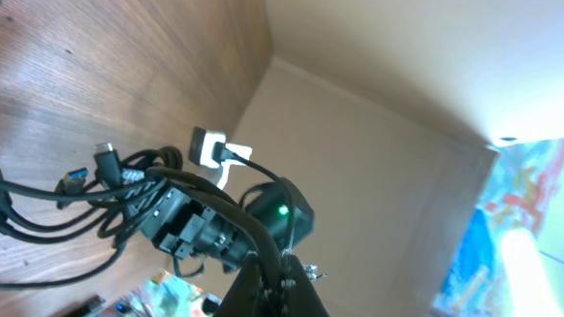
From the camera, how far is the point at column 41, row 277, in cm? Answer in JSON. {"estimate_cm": 42.4}
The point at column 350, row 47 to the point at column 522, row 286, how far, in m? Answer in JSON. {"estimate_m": 2.305}
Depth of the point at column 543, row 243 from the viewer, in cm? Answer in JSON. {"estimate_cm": 215.7}
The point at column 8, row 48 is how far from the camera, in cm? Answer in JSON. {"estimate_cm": 24.9}
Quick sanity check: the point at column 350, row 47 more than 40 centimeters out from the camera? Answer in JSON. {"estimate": true}
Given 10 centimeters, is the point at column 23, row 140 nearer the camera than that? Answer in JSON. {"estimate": false}
